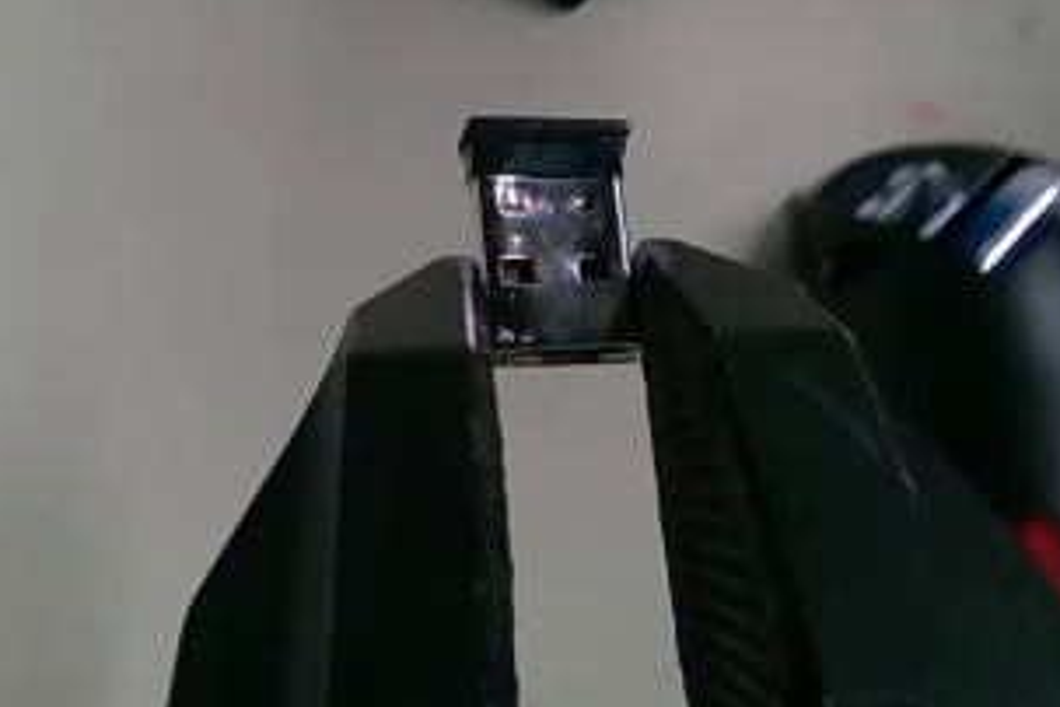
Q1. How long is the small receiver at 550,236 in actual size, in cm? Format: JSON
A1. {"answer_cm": 1.8}

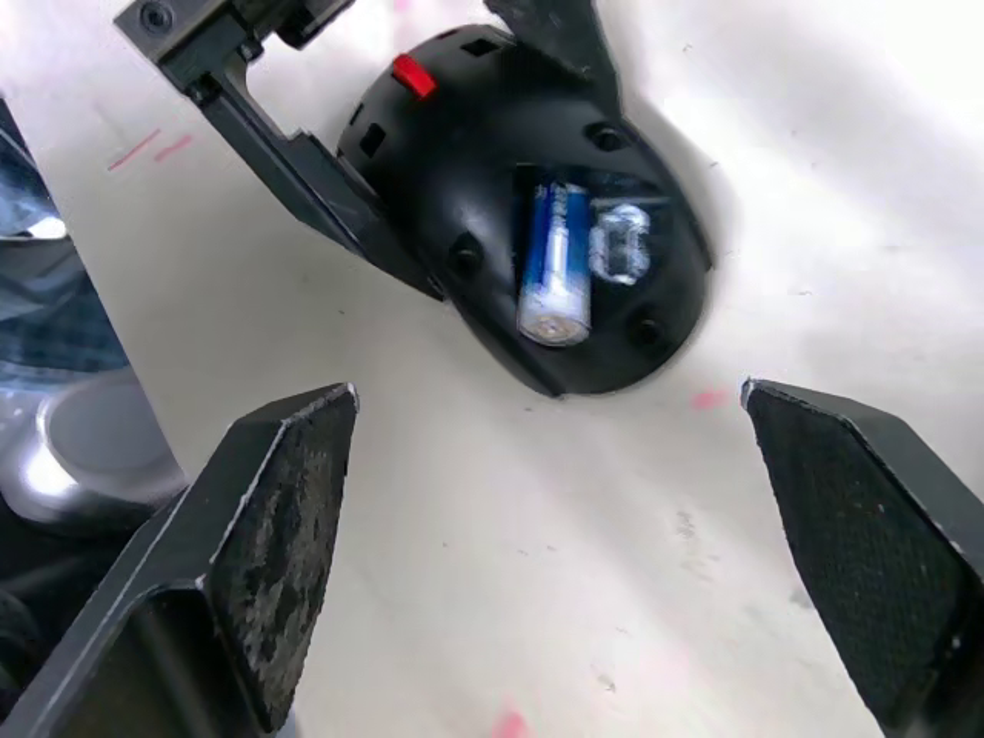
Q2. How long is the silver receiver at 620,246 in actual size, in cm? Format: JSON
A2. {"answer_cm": 1.8}

